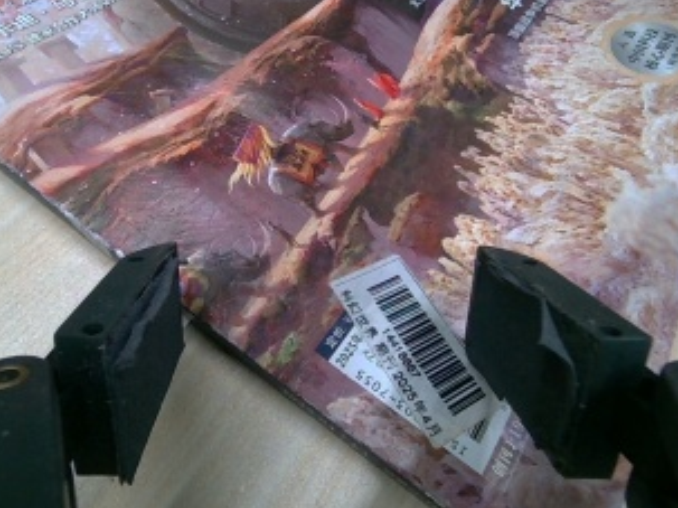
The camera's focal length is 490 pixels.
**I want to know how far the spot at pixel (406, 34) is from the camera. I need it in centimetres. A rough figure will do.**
Looks like 17 centimetres.

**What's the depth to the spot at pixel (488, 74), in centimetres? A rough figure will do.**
17 centimetres from the camera.

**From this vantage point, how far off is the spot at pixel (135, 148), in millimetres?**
About 124 millimetres.

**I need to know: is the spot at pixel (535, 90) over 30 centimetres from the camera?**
no

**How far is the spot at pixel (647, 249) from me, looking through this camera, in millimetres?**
142 millimetres from the camera.

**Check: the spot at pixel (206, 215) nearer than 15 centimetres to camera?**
yes

